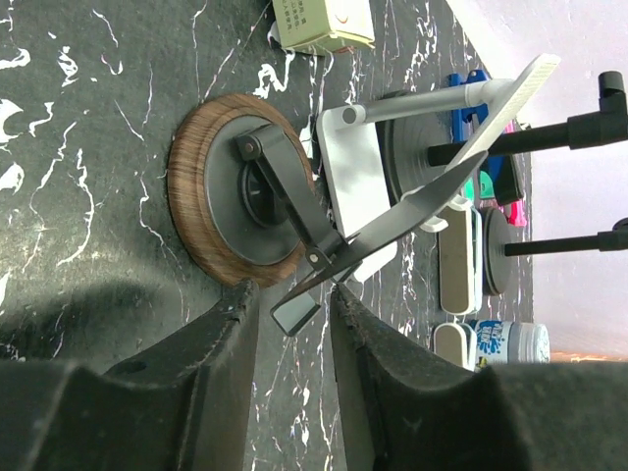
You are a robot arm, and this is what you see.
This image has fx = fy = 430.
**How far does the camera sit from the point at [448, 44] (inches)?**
18.6 in

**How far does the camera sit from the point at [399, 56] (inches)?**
14.3 in

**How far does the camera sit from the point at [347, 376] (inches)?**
3.6 in

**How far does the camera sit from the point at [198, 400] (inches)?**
2.3 in

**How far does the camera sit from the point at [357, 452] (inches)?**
3.0 in

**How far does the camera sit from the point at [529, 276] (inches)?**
29.9 in

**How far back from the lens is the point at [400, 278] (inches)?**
13.4 in

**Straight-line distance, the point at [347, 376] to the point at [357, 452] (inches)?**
0.7 in

